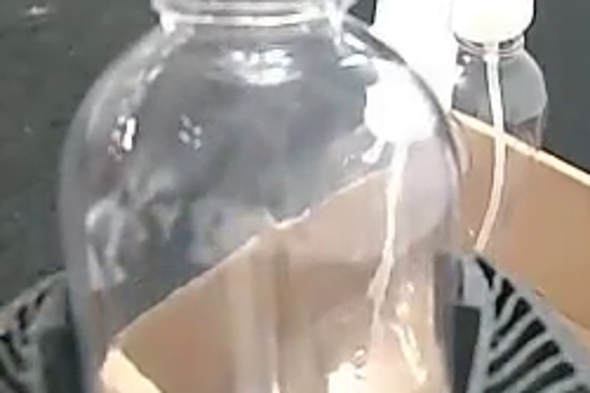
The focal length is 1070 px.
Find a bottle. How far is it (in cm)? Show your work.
Location: (264, 177)
Edge pixels: (69, 272), (454, 272)
Size in the image = 454 - 69 = 385 px
Actual size ≈ 5.0 cm
Distance from the camera = focal length × actual size / size in the image = 1070 × 5.0 / 385 = 13.9 cm
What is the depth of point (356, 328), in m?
0.135
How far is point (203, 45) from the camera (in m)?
0.130
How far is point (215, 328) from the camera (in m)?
0.131
